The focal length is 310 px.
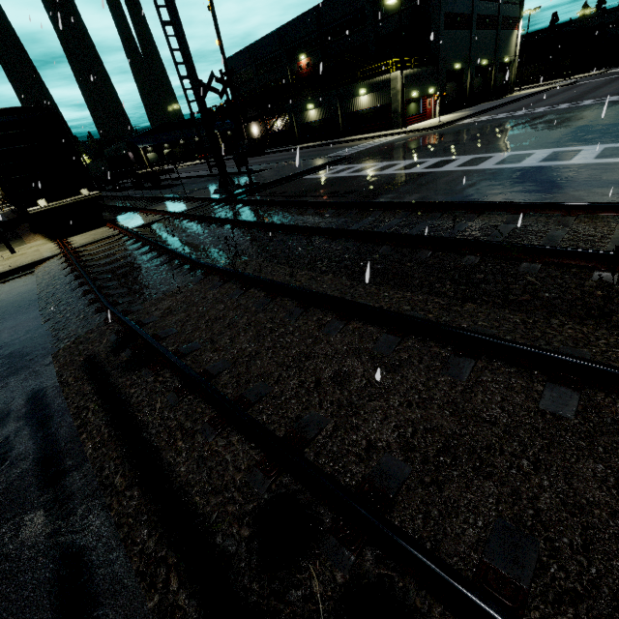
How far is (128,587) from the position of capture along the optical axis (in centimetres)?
223

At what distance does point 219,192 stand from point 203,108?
12.1 ft

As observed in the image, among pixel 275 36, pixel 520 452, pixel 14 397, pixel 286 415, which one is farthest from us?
pixel 275 36

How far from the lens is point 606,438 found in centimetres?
226

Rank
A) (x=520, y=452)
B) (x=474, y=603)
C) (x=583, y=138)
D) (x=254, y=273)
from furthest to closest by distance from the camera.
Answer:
(x=583, y=138)
(x=254, y=273)
(x=520, y=452)
(x=474, y=603)

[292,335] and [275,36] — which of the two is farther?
[275,36]

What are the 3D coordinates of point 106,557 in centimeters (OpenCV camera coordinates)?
(-159, 195, 243)

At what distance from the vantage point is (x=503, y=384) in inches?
112

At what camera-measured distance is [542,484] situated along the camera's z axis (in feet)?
6.89

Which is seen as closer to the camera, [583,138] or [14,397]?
[14,397]

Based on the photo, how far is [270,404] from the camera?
323 centimetres

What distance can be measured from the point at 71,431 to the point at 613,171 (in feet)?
41.5

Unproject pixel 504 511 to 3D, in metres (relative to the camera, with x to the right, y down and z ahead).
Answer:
(1.27, 1.31, 2.01)

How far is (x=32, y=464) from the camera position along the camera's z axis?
339cm

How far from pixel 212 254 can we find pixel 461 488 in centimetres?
776

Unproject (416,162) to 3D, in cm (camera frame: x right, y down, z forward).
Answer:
(509, -697, 1473)

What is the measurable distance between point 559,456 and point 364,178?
44.8 feet

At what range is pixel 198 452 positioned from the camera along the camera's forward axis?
290 cm

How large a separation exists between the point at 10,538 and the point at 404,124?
121 feet

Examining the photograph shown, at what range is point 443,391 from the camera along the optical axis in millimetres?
2928

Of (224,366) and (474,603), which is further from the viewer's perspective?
(224,366)

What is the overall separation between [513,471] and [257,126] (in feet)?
222

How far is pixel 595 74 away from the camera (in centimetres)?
5531
